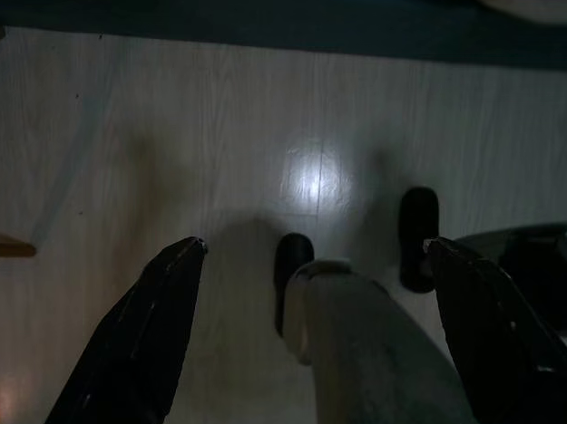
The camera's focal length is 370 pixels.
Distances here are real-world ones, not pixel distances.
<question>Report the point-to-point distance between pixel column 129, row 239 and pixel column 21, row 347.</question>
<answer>24.7 centimeters.</answer>
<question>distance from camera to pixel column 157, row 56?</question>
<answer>60.4 centimeters.</answer>
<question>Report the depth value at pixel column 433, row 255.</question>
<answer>10.8 centimeters.</answer>
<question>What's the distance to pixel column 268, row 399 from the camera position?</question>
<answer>65.8 centimeters.</answer>
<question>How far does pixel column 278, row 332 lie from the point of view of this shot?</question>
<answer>64.8 centimeters.</answer>
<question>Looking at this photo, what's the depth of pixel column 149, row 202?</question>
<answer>62.0 centimeters.</answer>
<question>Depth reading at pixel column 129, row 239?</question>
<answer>61.9 centimeters.</answer>
